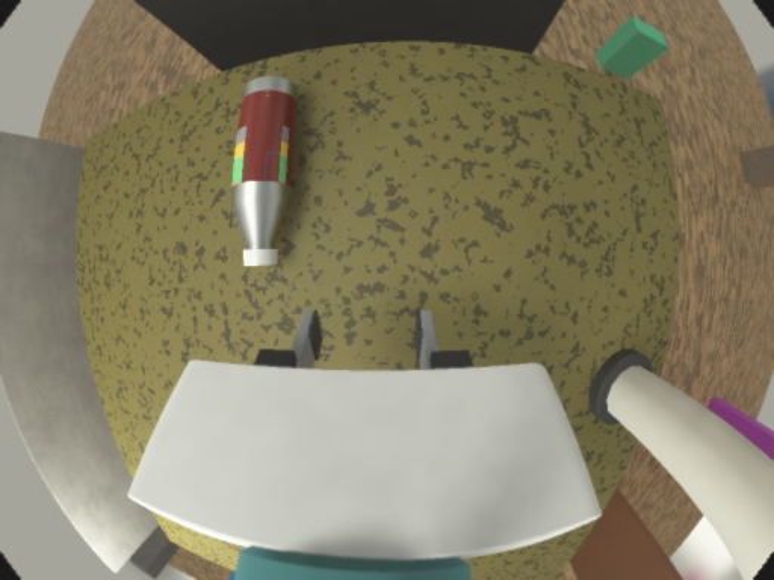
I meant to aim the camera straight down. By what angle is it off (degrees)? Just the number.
9

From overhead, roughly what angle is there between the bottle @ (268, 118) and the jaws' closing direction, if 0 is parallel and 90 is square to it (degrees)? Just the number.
90

